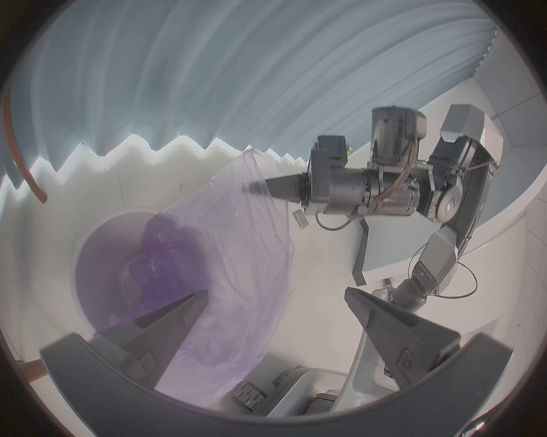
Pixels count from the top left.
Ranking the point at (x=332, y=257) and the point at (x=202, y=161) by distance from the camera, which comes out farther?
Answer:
point at (x=332, y=257)
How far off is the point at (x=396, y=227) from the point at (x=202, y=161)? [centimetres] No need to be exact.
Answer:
194
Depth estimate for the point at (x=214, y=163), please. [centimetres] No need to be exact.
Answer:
65
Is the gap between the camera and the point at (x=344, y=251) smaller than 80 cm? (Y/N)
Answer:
N.
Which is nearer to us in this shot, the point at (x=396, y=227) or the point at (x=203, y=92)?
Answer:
point at (x=203, y=92)
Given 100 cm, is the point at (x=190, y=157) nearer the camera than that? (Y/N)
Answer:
Y.
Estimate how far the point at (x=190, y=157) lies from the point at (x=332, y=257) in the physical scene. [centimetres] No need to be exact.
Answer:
106
